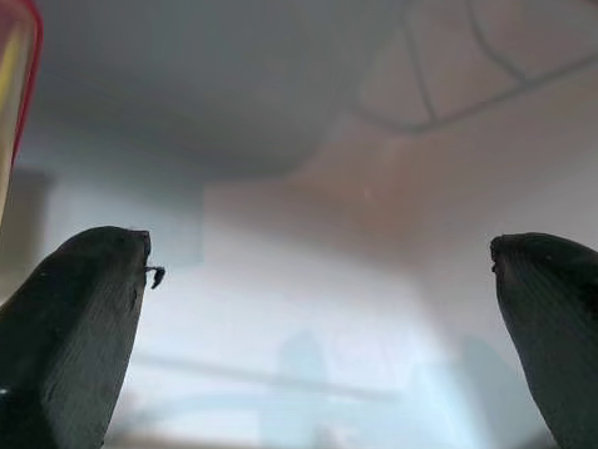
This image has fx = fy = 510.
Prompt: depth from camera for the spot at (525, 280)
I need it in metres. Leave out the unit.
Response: 0.089

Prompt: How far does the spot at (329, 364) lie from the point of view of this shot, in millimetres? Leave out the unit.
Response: 239

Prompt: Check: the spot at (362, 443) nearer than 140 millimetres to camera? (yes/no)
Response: no

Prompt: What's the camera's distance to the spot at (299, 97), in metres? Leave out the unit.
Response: 0.319

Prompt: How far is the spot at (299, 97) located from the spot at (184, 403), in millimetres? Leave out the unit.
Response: 200

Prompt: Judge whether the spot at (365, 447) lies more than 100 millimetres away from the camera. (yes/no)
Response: yes

